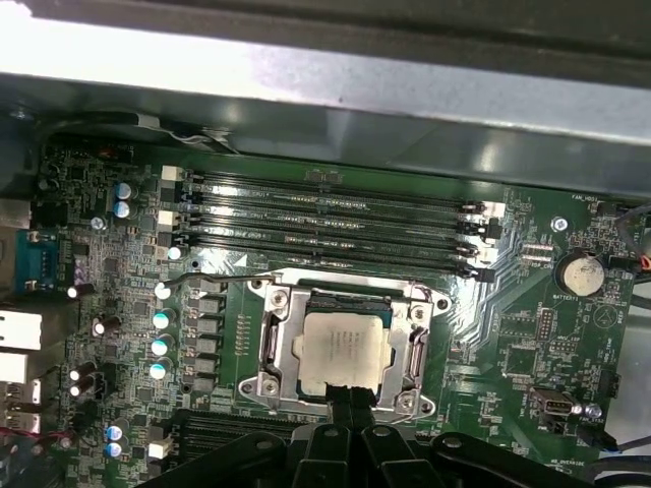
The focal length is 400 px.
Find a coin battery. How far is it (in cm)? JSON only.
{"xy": [580, 272], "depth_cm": 19.9}
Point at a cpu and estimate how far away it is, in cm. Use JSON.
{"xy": [345, 351], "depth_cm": 20.2}
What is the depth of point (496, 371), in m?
0.212
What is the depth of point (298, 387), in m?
0.204
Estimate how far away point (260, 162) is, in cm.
20.0
